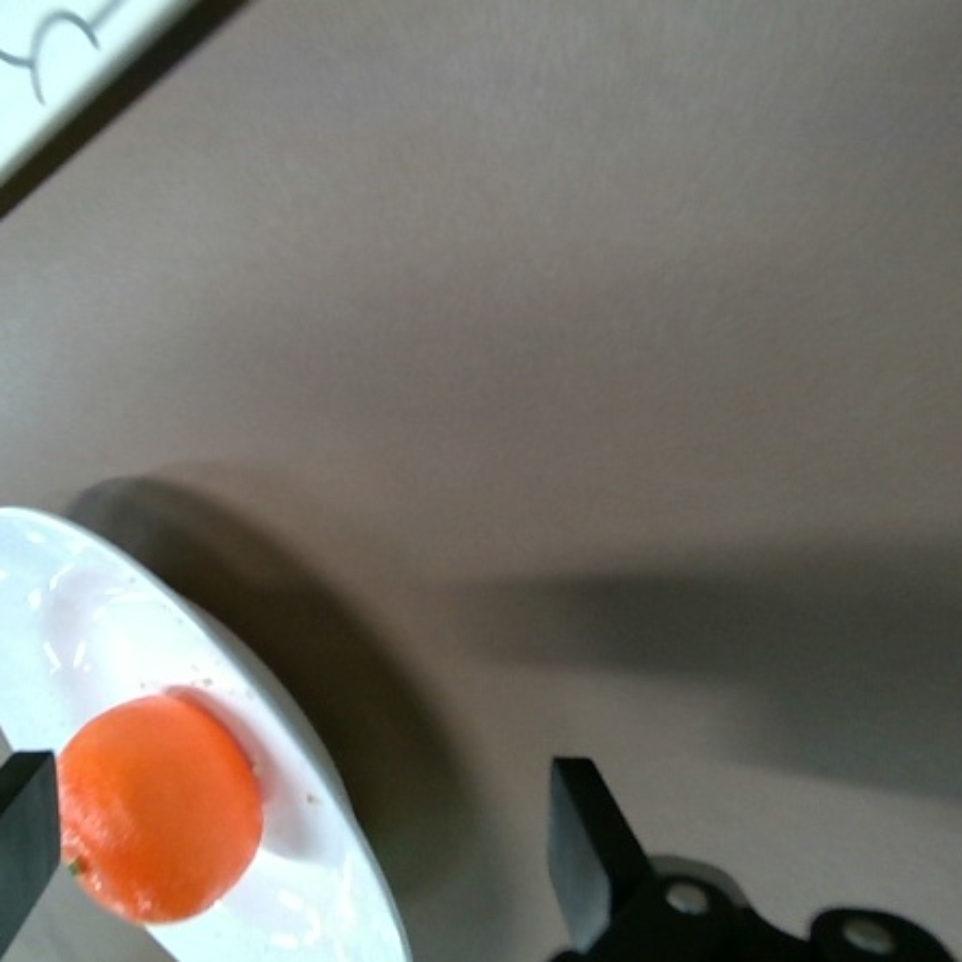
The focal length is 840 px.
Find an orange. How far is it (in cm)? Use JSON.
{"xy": [161, 818], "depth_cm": 25.7}
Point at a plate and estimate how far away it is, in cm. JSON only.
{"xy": [74, 634], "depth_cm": 32.1}
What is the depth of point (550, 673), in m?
0.187
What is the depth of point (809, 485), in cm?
13.3
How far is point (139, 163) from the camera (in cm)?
20.0
